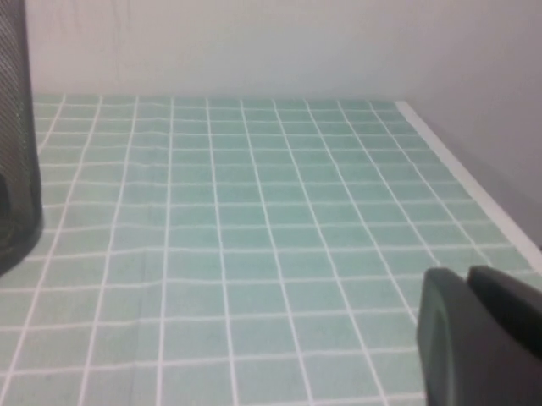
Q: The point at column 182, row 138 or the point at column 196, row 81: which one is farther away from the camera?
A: the point at column 196, row 81
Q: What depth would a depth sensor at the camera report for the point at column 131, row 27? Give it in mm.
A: roughly 640 mm
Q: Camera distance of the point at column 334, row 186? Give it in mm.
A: roughly 534 mm
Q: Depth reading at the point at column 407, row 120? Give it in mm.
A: roughly 687 mm
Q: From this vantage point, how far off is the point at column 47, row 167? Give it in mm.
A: roughly 521 mm
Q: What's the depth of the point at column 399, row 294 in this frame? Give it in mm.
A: roughly 403 mm
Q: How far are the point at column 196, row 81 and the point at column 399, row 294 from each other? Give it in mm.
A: roughly 421 mm
